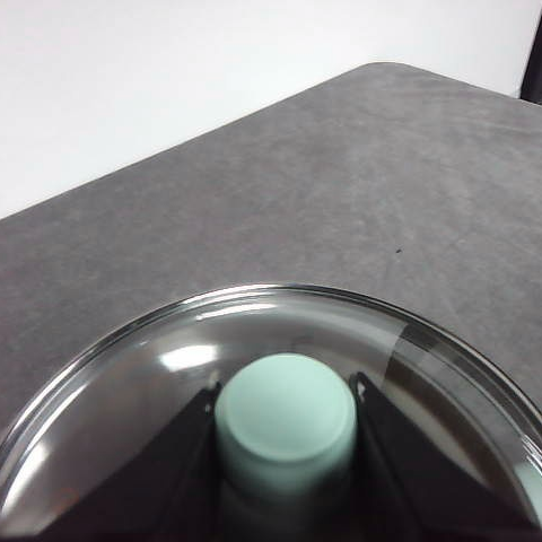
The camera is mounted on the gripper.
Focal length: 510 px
[request] Tell me the width of the mint-green knob in the real world.
[reply] approx. 1.1 in
